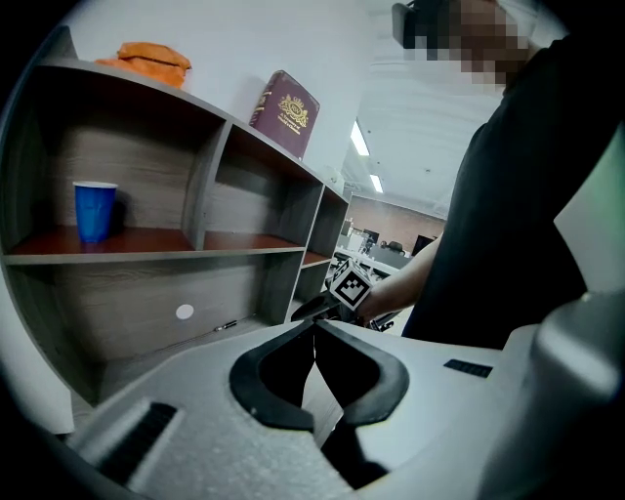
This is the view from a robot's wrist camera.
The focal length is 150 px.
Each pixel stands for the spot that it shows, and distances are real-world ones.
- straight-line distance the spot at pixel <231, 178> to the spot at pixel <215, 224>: 0.122 meters
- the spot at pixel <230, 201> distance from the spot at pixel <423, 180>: 4.328 meters
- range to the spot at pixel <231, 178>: 0.321 meters
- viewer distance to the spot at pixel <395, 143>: 2.181 meters
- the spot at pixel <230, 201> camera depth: 0.343 meters
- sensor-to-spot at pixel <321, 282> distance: 0.728 meters
